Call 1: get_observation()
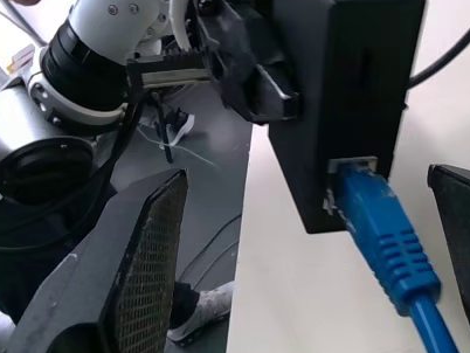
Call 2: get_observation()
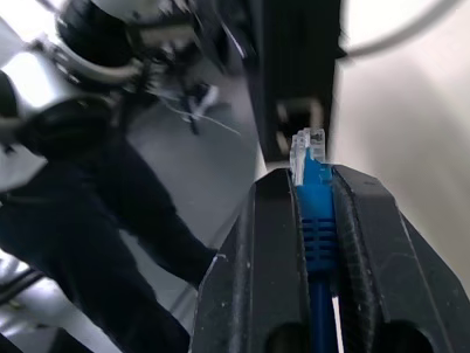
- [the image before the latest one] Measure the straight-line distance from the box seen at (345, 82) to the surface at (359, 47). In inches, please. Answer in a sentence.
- Measured point to point, the box seen at (345, 82) and the surface at (359, 47) are 0.3 inches apart.
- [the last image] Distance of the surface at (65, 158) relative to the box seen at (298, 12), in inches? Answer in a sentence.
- In the real scene, the box seen at (298, 12) and the surface at (65, 158) are separated by 10.1 inches, point to point.
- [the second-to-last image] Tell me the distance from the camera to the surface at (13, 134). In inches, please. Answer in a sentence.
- The surface at (13, 134) sits 11.4 inches from the camera.
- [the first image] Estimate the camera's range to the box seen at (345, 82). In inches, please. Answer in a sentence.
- From where the picture was taken, the box seen at (345, 82) is about 3.9 inches away.
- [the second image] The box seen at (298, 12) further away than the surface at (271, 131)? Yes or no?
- No.
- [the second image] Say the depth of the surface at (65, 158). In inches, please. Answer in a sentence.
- The camera sees the surface at (65, 158) at a depth of 13.0 inches.
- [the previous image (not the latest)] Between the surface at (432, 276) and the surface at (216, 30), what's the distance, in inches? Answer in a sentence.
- Between the surface at (432, 276) and the surface at (216, 30), the distance is 4.3 inches.
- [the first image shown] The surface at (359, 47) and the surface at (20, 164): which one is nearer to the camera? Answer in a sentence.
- Measured from the camera, the closer of the surface at (359, 47) and the surface at (20, 164) is the surface at (359, 47).
